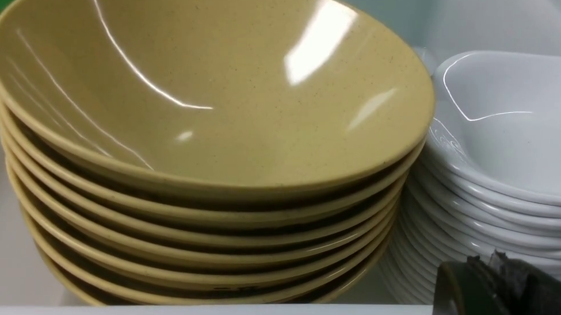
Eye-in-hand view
Pick the nearer of the surface at (x=155, y=63) and the surface at (x=319, y=307).
surface at (x=319, y=307)

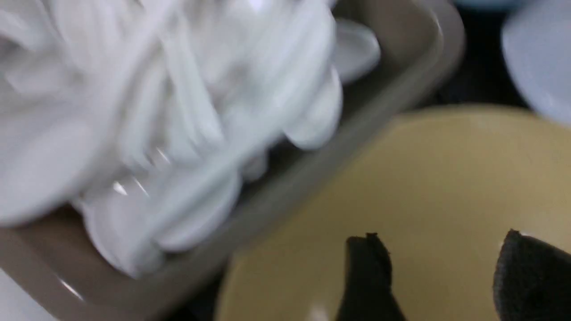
Pick the nearer of the surface at (x=467, y=82) and the surface at (x=188, y=28).
surface at (x=188, y=28)

